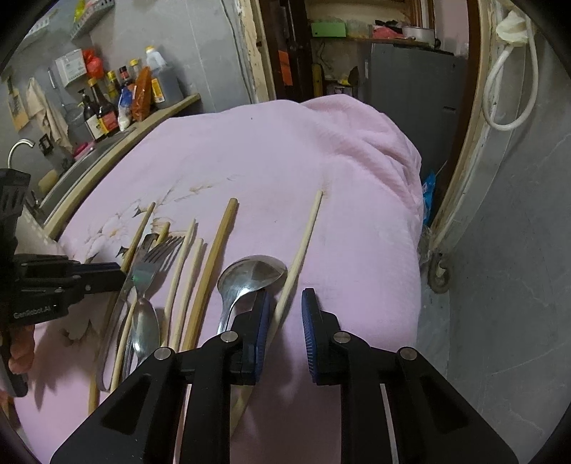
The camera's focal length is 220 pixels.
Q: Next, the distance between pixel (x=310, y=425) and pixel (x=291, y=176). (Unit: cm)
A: Around 19.1 cm.
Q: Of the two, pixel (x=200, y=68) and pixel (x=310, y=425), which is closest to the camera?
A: Pixel (x=310, y=425).
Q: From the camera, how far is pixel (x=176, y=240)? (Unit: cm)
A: Around 17.7 cm.
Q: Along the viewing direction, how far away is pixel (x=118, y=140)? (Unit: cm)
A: Around 48.6 cm.
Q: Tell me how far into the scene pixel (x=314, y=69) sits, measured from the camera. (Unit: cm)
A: Around 118.7 cm.
